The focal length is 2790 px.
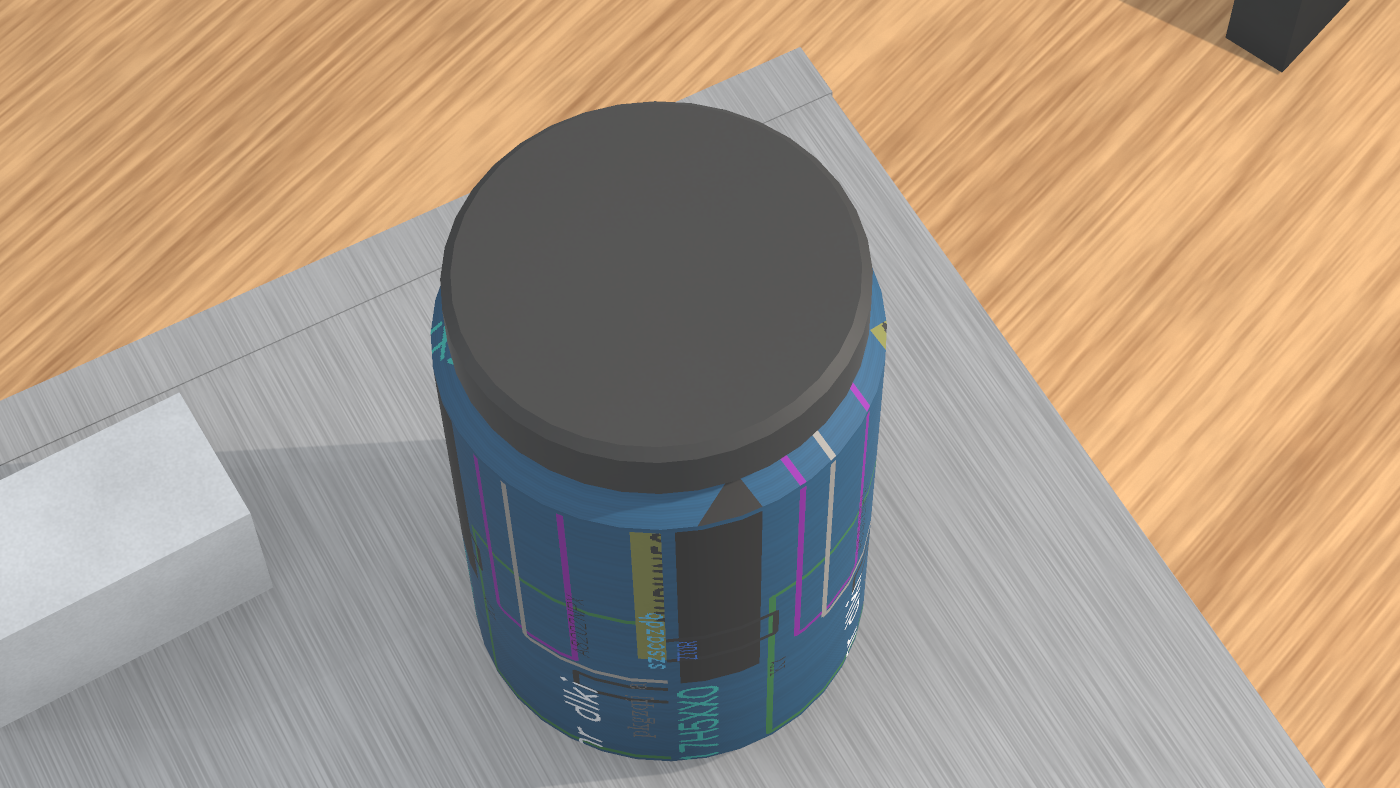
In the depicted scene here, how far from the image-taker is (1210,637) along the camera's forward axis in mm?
601

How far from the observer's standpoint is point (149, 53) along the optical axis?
1964mm

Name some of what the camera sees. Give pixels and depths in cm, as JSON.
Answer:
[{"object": "jar", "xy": [662, 424], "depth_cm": 48.2}]

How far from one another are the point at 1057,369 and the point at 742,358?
4.437 ft

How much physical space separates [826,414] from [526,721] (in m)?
0.132

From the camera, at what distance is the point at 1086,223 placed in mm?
1881

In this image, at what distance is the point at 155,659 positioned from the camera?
23.67 inches

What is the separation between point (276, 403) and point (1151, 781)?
212 millimetres

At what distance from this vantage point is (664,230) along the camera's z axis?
19.80 inches

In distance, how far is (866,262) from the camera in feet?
1.641

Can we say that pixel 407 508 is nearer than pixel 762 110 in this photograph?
Yes

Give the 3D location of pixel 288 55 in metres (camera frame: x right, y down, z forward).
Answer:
(-0.289, -0.238, 1.962)

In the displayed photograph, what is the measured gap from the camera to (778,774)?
586 mm

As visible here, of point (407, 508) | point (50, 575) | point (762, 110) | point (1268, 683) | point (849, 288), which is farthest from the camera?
point (1268, 683)

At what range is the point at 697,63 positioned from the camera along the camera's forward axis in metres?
1.954

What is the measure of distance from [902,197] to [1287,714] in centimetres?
110.4

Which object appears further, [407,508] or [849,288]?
[407,508]

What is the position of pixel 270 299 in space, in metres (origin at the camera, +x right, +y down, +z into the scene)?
(-0.100, -0.022, 0.648)
